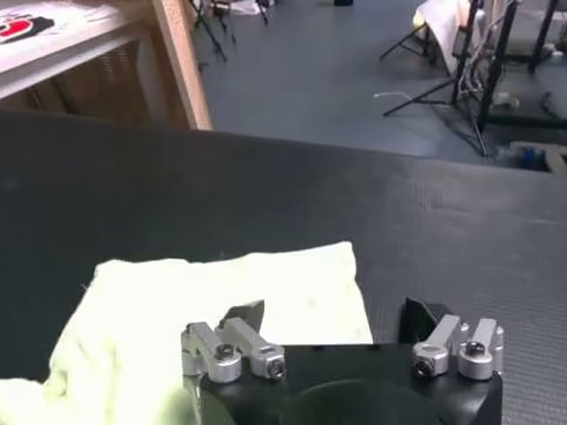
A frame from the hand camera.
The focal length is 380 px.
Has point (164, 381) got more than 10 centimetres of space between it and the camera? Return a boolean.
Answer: True
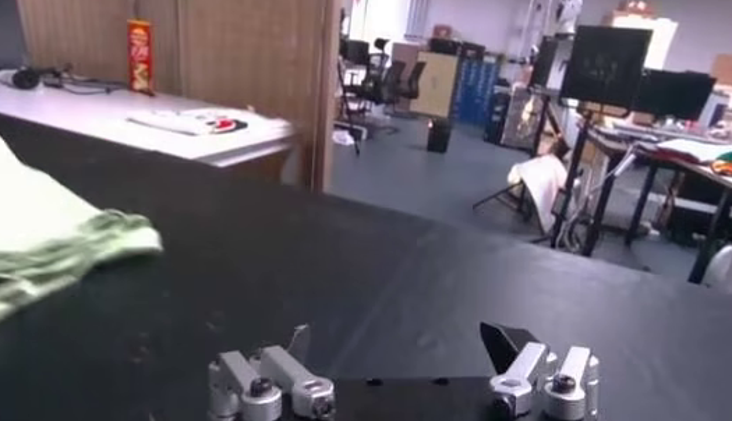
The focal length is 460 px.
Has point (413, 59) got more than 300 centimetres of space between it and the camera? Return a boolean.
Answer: True
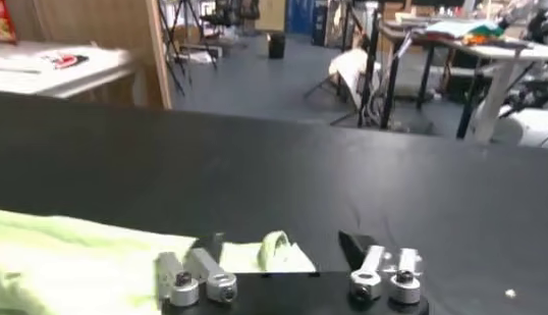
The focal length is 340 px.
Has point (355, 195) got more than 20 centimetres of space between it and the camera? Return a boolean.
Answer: True
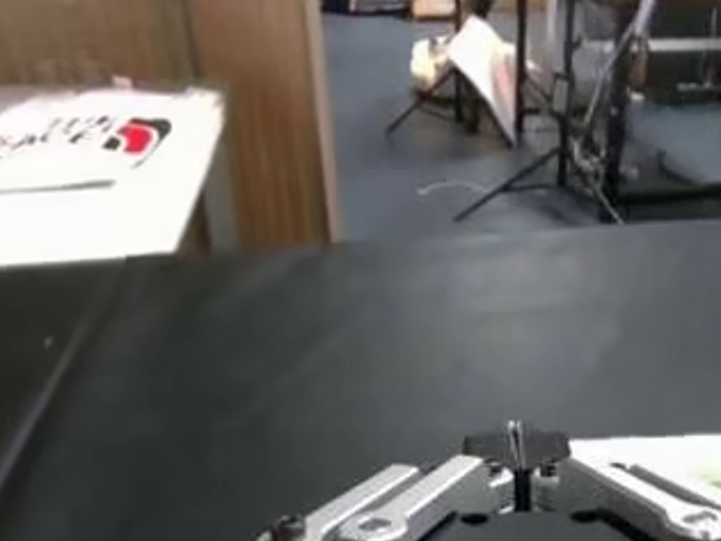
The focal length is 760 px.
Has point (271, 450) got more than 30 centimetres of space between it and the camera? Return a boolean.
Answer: True
